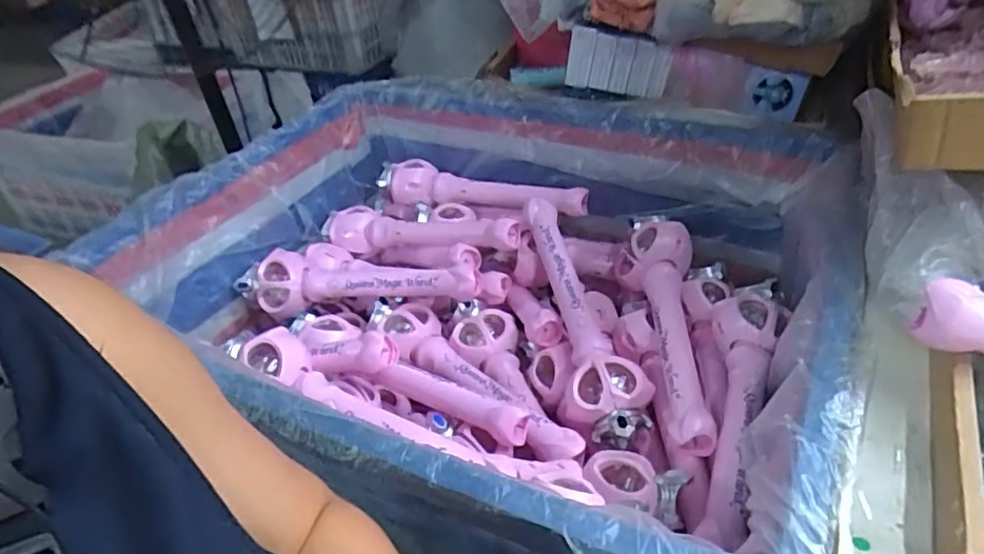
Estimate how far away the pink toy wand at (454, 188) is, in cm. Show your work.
Opposite edges: (379, 179), (587, 194)
Actual span ≈ 33.6 cm
Span in the image = √((587 − 379)² + (194 − 179)²) = 209 px
Focal length ≈ 600 px
Depth = focal length × actual span ÷ span in the image = 600 × 33.6 ÷ 209 = 96.5 cm
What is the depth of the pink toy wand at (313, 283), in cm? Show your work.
Opposite edges: (237, 289), (471, 266)
Actual span ≈ 33.7 cm
Span in the image = √((471 − 237)² + (289 − 266)²) = 235 px
Depth = focal length × actual span ÷ span in the image = 600 × 33.7 ÷ 235 = 86.0 cm
